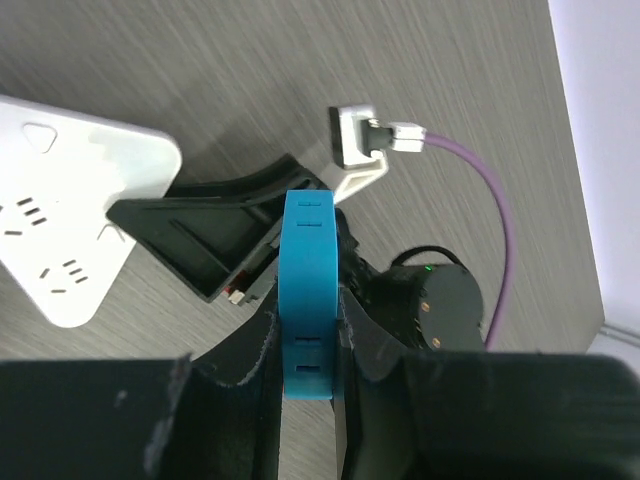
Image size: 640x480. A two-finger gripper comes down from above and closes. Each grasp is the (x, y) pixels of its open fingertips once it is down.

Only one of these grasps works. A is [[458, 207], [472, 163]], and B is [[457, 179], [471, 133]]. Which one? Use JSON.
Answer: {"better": "B", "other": "finger_hits_object"}

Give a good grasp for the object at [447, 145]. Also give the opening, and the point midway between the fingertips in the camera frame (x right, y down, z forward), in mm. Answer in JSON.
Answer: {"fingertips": [[459, 170], [470, 142]], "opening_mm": 37, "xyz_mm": [174, -104, 474]}

